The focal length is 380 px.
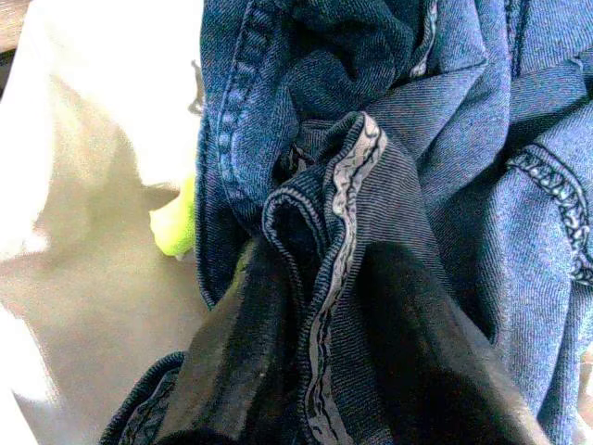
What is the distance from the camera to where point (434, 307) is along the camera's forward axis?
6.7cm

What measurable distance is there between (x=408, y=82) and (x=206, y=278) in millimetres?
79

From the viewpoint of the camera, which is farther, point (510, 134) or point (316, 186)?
point (510, 134)

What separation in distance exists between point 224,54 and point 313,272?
0.06 meters

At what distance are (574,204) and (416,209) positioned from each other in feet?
0.14

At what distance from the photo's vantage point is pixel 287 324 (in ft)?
0.23

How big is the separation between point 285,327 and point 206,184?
54mm

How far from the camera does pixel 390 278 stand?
75 millimetres

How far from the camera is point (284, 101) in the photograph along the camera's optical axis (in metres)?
0.10

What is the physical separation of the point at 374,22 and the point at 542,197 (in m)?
0.06

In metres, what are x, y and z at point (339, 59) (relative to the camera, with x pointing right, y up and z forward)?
(0.011, 0.042, 0.100)

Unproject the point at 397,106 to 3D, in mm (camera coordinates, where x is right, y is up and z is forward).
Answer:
(28, 30, 102)

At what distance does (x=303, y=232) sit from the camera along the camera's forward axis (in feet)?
0.27

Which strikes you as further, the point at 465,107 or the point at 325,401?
the point at 465,107

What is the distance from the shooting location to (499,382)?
5.7 cm

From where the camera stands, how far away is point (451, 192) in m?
0.11

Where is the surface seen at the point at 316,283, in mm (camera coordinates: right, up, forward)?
(4, -13, 74)

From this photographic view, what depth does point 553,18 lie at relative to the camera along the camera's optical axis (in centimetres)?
10.7

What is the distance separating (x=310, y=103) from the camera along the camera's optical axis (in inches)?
3.89

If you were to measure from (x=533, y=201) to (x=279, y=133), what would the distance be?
0.230ft

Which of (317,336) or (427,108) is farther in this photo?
(427,108)
